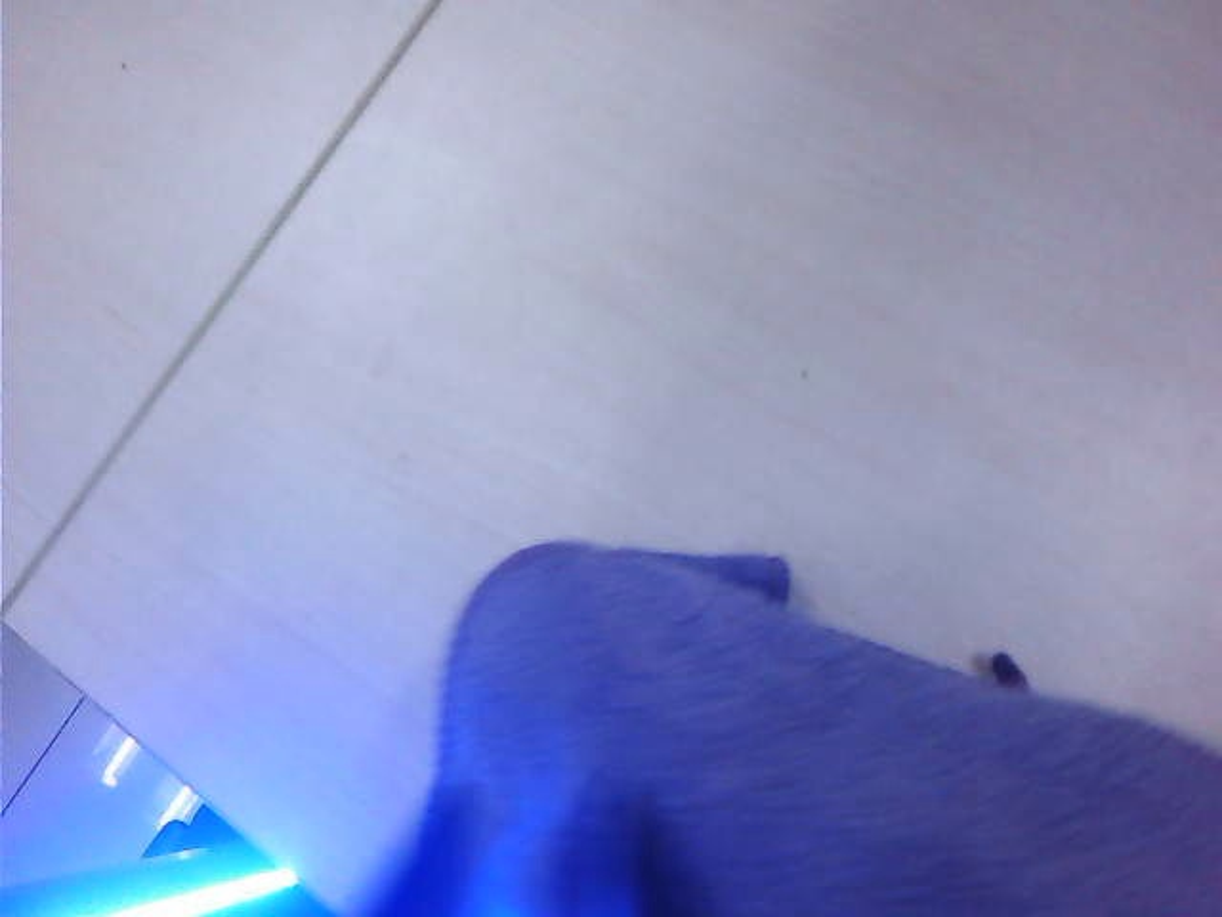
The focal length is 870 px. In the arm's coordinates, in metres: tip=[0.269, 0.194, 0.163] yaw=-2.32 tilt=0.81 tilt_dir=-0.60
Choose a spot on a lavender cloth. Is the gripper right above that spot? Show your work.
Lavender cloth: at (802, 747)
Going straight down, the gripper lands at: (655, 737)
Error right in the picture: about 0.032 m
Error up in the picture: about 0.000 m
Picture right, in the arm's axes = (cos(yaw), sin(yaw)) = (cos(-2.32), sin(-2.32)) = (-0.681, -0.732)
Picture up, in the arm's axes = (-sin(yaw), cos(yaw)) = (0.732, -0.681)
Move = error right * picture right + error up * picture up = 0.032 * (-0.681, -0.732) + 0.000 * (0.732, -0.681) = (-0.022, -0.023) m
Goal = tip + move = (0.269, 0.194) + (-0.022, -0.023) = (0.247, 0.171) m
Length of the move = sqrt((-0.022)^2 + (-0.023)^2) = 0.032 m
Lined up (within 0.02 m)? 0.032 >= 0.02, so no
